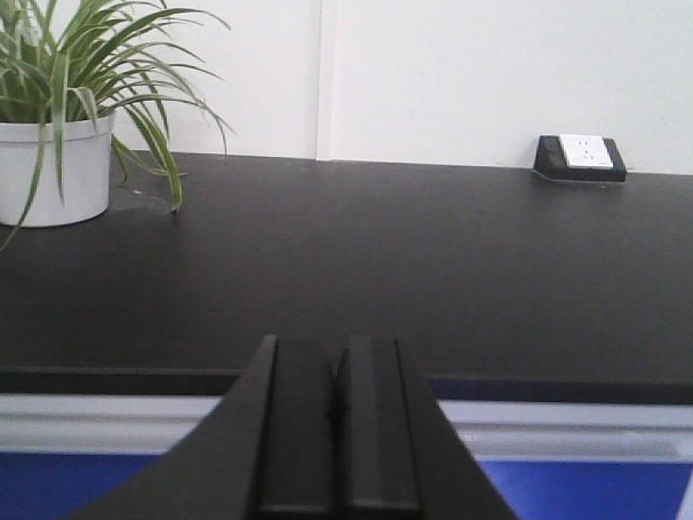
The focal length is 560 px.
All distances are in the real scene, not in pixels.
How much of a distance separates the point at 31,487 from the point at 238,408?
518 mm

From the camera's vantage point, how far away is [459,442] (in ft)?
0.283

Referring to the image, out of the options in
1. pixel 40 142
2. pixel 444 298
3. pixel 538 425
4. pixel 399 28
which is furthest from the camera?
pixel 399 28

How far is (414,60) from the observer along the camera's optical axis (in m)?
1.054

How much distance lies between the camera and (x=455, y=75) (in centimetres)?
106.9

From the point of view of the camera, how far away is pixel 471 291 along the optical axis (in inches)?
23.28

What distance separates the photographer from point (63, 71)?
602 millimetres

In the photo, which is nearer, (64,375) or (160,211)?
(64,375)

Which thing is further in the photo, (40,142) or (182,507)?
(40,142)

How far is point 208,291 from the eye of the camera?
0.555 meters

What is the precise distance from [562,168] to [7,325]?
93.5 centimetres

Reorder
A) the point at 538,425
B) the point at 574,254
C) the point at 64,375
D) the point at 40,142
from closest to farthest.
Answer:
1. the point at 64,375
2. the point at 538,425
3. the point at 40,142
4. the point at 574,254

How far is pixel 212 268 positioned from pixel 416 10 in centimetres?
68.1

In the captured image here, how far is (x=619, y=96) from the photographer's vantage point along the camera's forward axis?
110.2cm

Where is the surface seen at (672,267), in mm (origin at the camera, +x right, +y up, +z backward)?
(389, -8, -681)

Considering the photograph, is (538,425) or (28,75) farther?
(28,75)

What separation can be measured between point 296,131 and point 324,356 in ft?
3.358

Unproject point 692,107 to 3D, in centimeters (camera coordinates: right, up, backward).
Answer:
(68.5, 30.3, -111.7)

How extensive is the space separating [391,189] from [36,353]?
61.8 cm

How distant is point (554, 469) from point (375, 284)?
0.780 feet

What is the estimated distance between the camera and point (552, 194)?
973 millimetres

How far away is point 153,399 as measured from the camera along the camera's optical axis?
1.476 feet

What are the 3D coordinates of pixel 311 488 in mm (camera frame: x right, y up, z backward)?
(-5, -31, -79)
